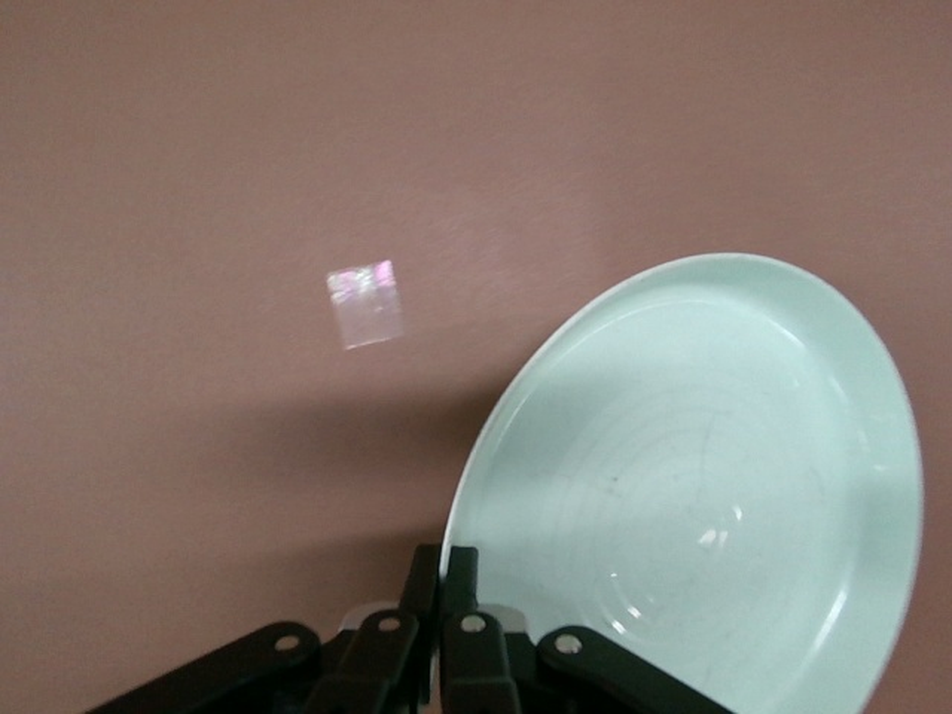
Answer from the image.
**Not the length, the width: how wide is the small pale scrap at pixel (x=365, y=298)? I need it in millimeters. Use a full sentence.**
The real-world width of the small pale scrap at pixel (x=365, y=298) is close to 24 millimeters.

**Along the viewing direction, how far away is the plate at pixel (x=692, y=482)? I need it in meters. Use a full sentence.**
Seen from the camera, the plate at pixel (x=692, y=482) lies at a depth of 0.181 meters.

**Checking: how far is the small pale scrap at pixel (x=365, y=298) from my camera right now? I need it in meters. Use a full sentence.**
The small pale scrap at pixel (x=365, y=298) sits 0.213 meters from the camera.

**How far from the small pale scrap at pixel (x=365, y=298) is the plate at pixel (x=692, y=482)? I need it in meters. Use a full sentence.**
The distance of the plate at pixel (x=692, y=482) from the small pale scrap at pixel (x=365, y=298) is about 0.130 meters.

